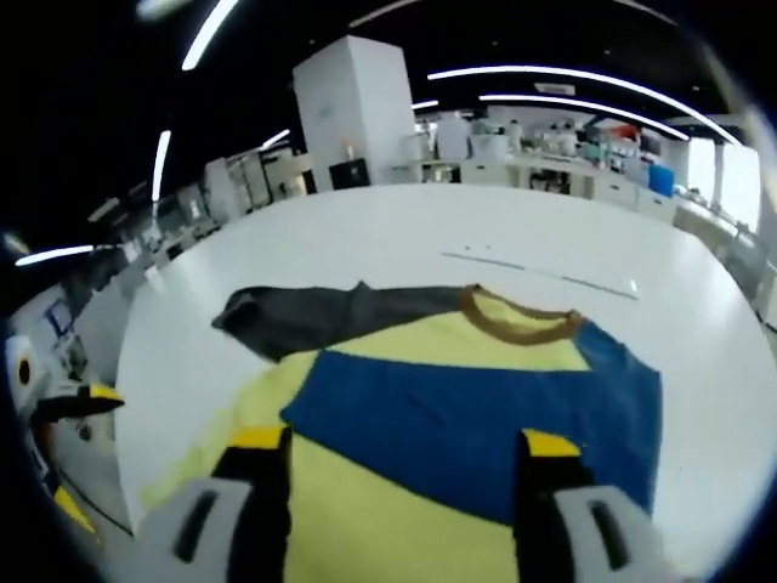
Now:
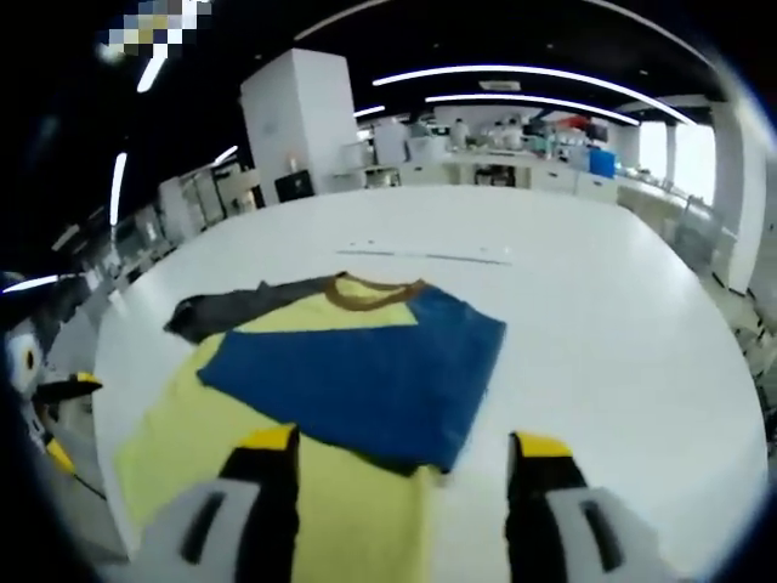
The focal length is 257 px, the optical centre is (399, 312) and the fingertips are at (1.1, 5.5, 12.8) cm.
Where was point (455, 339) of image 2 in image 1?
[629, 392]
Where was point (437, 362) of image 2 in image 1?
[620, 421]
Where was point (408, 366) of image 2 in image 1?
[594, 426]
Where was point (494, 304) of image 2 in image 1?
[639, 345]
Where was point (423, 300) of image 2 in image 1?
[586, 338]
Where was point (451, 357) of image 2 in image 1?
[631, 415]
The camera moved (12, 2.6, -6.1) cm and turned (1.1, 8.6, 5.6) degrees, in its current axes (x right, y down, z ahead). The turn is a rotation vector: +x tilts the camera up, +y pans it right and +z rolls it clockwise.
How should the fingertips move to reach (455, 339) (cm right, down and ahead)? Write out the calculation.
In image 1: (629, 392)
Lens distortion: too large to triangulate
Depth by eye ≈ 22.4 cm
Right of the camera ≈ 5.1 cm
Down from the camera ≈ 2.4 cm
From the fingertips = (right, down, depth) - fingertips = (5.1, 2.4, 22.4) - (1.1, 5.5, 12.8) = (4.0, -3.1, 9.6) cm
Between the fingers? no
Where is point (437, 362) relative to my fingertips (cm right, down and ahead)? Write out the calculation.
In image 1: (620, 421)
Lens distortion: too large to triangulate
Depth by eye ≈ 20.7 cm
Right of the camera ≈ 3.2 cm
Down from the camera ≈ 4.1 cm
From the fingertips = (right, down, depth) - fingertips = (3.2, 4.1, 20.7) - (1.1, 5.5, 12.8) = (2.1, -1.4, 7.9) cm
Between the fingers? no
